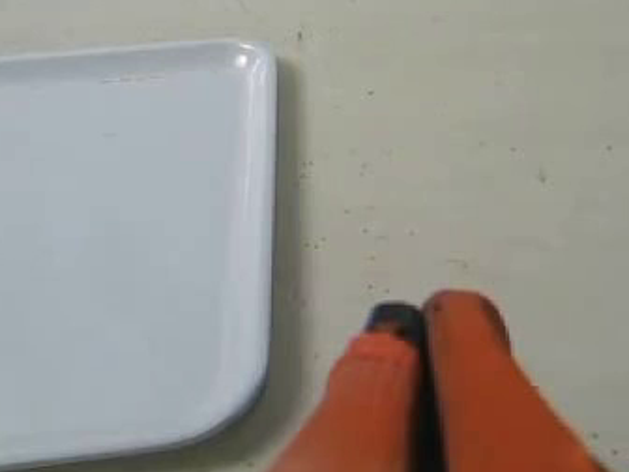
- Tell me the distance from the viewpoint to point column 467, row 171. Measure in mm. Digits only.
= 412
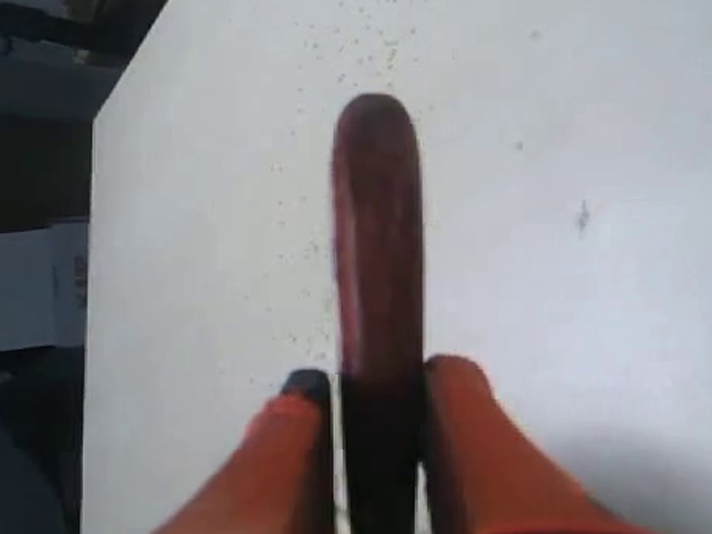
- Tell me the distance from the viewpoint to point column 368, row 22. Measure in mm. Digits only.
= 258
